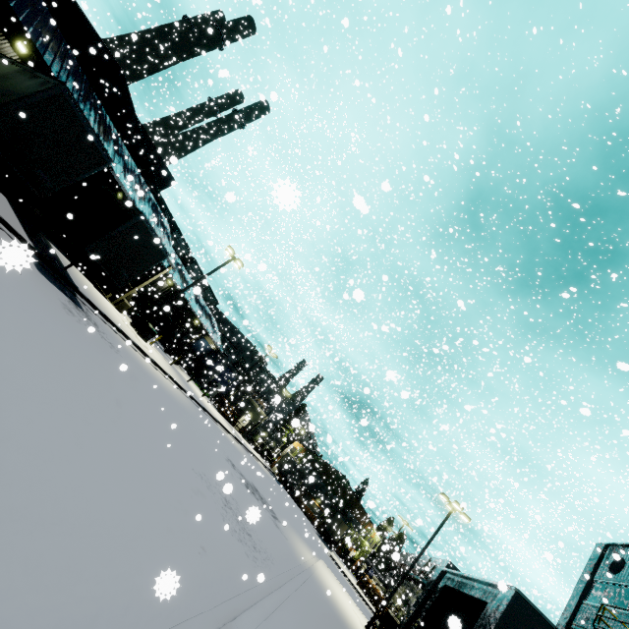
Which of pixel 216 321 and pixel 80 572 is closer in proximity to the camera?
pixel 80 572

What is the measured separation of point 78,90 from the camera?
18.9 meters

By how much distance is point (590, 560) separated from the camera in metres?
21.1

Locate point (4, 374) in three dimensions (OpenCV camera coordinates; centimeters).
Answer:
(-530, 103, 538)

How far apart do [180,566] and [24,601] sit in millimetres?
3635

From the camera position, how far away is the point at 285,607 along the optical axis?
8.80 meters

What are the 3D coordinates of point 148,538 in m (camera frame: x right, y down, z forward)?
(-3.02, 4.08, 5.74)

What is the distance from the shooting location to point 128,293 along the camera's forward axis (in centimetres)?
2606

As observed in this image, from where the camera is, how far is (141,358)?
63.5 ft

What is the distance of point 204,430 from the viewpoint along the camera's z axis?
2134 cm

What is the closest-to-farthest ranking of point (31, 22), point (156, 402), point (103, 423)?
1. point (103, 423)
2. point (156, 402)
3. point (31, 22)

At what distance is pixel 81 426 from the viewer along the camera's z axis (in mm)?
6488

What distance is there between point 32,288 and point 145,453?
667 cm

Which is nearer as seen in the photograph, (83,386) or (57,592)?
(57,592)

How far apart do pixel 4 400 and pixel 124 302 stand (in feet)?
78.4

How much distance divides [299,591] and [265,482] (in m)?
24.5

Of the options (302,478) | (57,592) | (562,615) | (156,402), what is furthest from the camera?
(302,478)

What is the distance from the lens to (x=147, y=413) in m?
11.8

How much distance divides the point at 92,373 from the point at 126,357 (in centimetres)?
675

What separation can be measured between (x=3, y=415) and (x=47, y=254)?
13.8 meters

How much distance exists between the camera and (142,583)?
4.70m

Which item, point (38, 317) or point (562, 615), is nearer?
point (38, 317)

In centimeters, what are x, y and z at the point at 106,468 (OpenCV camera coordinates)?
(-409, 303, 619)
